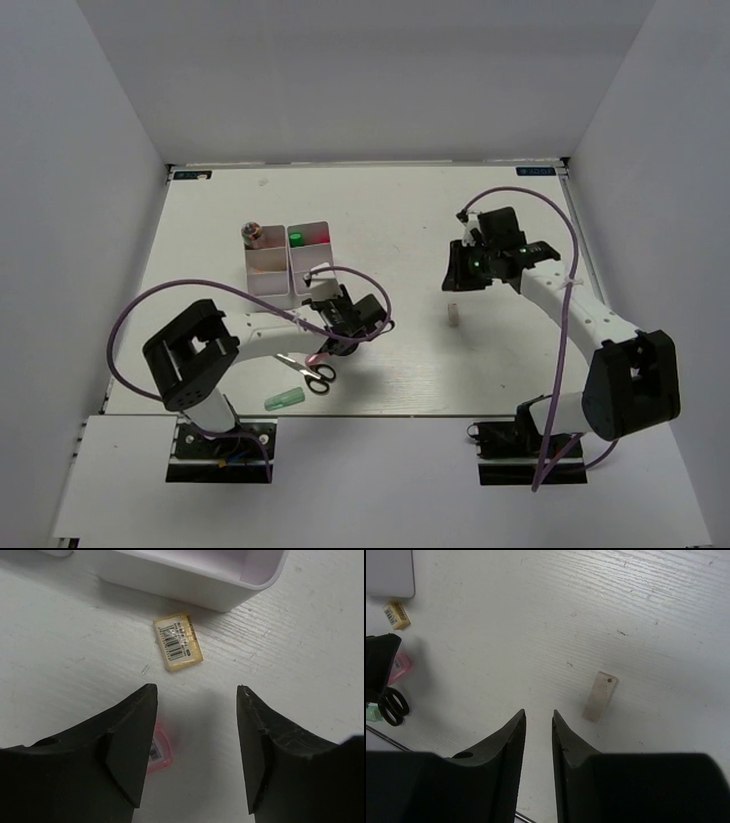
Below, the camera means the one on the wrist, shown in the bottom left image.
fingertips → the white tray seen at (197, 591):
2 inches
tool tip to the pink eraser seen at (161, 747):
2 inches
